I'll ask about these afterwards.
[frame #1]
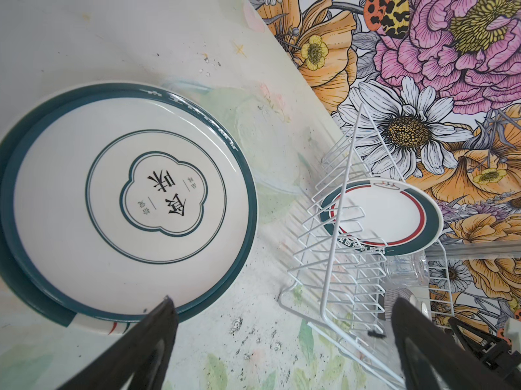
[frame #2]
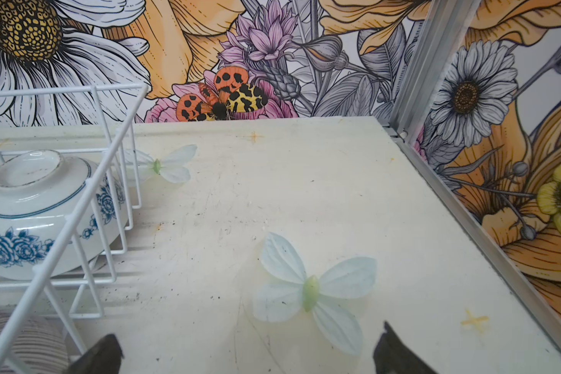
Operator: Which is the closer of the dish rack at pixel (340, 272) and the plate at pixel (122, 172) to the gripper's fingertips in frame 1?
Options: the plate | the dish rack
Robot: the plate
